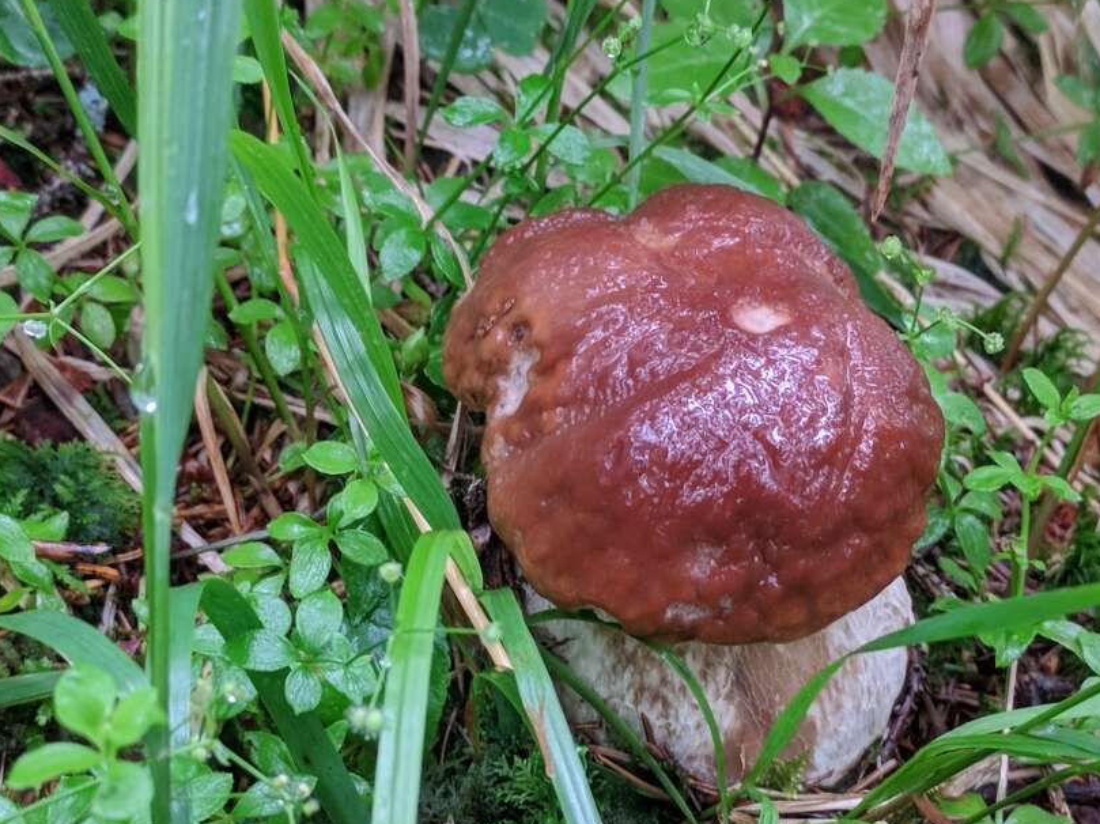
Query: Tell me how wide the mushroom located at (702,467) is. Use centimetres.
Result: 6.9 cm
Query: Give an estimate of the distance between the white mushroom stem located at (743,692) and the mushroom located at (702,467). Use centimetres.
Result: 6.2 cm
